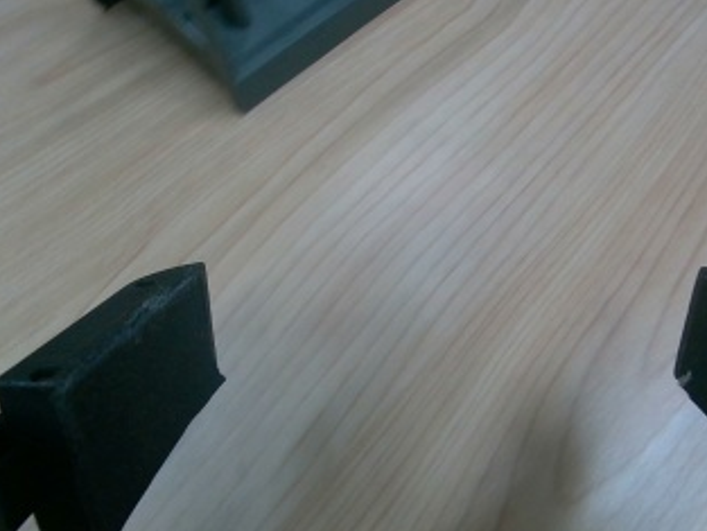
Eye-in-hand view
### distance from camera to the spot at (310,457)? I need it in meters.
0.124 meters

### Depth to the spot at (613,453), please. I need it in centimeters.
11.5 centimeters

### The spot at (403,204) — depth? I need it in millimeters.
154 millimeters

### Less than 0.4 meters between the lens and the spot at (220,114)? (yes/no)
yes

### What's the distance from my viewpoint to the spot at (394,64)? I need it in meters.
0.184 meters

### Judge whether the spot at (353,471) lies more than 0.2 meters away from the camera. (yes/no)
no

